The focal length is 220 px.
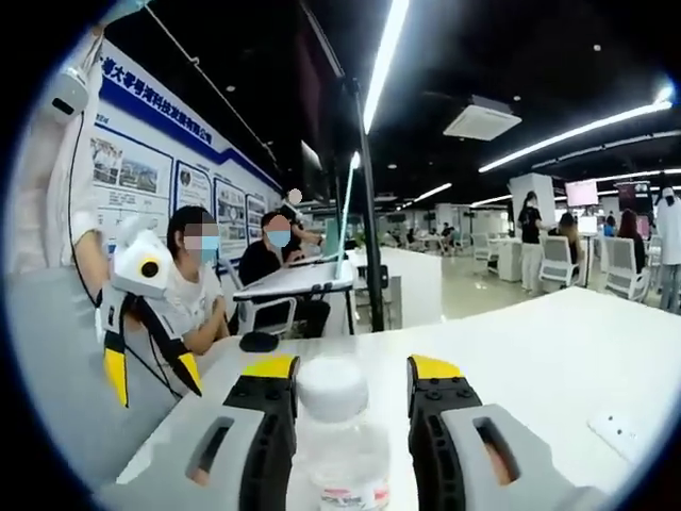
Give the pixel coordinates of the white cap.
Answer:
(332, 389)

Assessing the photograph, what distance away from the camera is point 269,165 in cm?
423.2

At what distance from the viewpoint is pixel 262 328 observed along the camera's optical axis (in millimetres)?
1378

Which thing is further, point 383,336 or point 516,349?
point 383,336

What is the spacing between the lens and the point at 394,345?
46.0 cm

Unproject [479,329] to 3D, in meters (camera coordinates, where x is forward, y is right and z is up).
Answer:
(0.461, 0.308, -0.169)

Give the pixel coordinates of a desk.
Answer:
(303, 282)

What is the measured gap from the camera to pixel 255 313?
1.366 metres

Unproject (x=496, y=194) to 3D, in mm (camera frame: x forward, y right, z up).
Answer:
(4908, 3847, 1729)

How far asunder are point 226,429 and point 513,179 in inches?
258.11

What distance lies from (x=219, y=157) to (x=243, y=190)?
2.714 ft

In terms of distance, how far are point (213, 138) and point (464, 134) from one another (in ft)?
11.767

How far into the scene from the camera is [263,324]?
1390 mm

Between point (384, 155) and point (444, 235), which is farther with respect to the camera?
point (444, 235)

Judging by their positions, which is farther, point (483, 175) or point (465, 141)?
point (483, 175)

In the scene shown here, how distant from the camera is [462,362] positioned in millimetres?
348

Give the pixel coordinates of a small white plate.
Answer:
(620, 428)

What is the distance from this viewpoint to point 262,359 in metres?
0.426

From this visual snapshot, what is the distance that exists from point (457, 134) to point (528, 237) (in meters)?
1.883

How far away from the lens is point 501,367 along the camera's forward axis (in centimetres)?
29.5
